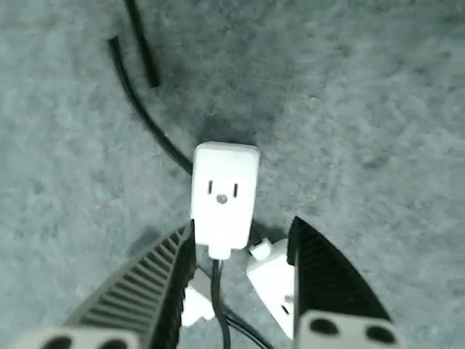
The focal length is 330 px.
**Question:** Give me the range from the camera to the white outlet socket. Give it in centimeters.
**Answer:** 16 cm

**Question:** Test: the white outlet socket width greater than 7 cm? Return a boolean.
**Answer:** false

